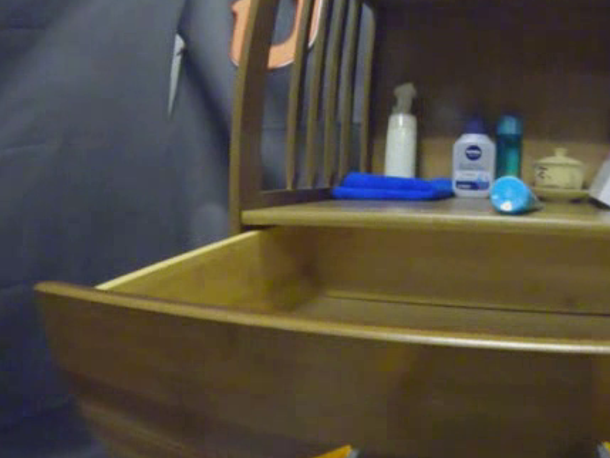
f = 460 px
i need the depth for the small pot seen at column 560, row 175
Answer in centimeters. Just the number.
51.4
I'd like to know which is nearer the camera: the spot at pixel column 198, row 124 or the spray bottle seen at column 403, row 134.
spray bottle seen at column 403, row 134
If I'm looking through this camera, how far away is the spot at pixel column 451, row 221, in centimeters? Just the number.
33.7
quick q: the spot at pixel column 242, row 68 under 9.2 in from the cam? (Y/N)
N
